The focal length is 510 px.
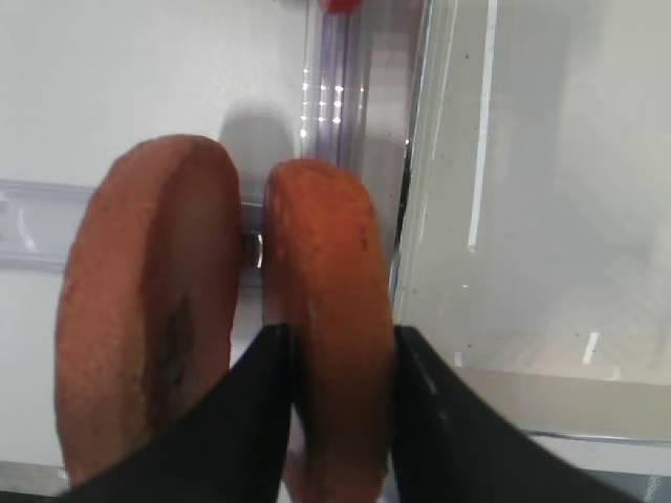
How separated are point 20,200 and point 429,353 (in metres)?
0.162

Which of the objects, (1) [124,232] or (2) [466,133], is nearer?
(1) [124,232]

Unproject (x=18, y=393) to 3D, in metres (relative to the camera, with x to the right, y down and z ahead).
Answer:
(-0.131, 0.068, 0.213)

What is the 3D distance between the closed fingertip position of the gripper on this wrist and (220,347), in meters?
0.045

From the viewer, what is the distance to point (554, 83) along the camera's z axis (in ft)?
0.557

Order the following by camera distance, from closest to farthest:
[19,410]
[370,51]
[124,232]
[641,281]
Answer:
[124,232] < [370,51] < [641,281] < [19,410]

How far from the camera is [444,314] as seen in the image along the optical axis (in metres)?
0.197

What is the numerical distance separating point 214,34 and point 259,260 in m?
0.078

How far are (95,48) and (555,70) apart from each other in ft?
0.495

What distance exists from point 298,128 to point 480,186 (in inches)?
2.64

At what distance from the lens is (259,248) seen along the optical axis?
7.31 inches

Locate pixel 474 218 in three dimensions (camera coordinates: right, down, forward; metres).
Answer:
(0.050, -0.004, 0.185)

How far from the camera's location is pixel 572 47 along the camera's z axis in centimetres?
16.6

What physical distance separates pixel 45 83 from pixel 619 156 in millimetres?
196

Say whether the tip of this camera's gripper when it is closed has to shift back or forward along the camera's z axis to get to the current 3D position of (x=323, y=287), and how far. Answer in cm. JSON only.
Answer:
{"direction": "back", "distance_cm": 2.3}

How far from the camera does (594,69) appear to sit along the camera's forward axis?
168mm

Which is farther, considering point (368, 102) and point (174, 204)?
point (368, 102)

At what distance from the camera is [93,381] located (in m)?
0.095

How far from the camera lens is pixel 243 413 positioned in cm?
8.0

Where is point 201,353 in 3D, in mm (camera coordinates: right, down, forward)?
(-34, 32, 131)

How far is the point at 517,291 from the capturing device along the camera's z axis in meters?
0.193

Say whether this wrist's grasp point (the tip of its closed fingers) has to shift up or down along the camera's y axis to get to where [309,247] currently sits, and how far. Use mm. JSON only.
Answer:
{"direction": "up", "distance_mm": 24}

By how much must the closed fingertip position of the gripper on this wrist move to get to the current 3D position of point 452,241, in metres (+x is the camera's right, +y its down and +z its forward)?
(0.041, -0.023, 0.067)

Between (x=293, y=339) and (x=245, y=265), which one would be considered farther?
(x=245, y=265)

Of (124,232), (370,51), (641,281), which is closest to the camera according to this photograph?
(124,232)

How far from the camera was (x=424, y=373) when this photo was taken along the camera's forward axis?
9.3 centimetres

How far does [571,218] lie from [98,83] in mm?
170
